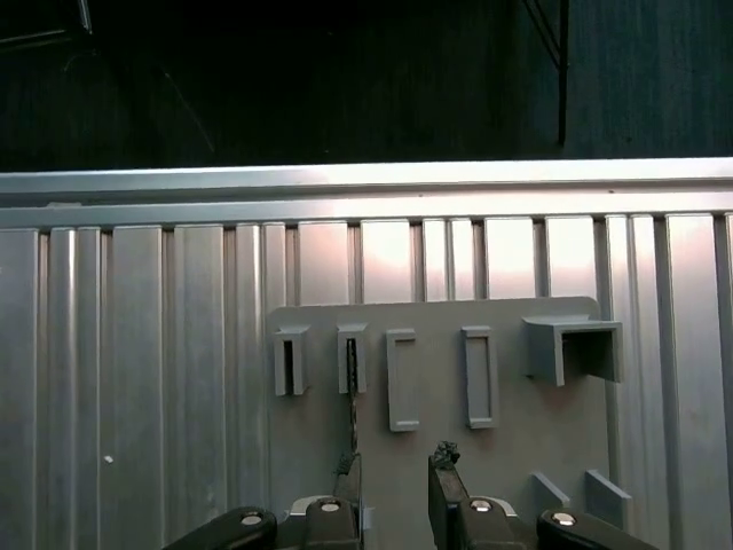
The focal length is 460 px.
foreground pick, the point at 462,48 vs the point at 205,219	the point at 205,219
the ram at 352,395 z-depth	26.7 cm
the ram at 352,395 to the point at 341,356 straight line	2.6 cm
camera-to-point at 227,154 distance	112.2 cm
lens-to-point at 25,147 distance	112.0 cm
nearest to cam (the point at 474,42|the point at 294,256)	the point at 294,256
the point at 341,356 z-depth	25.9 cm
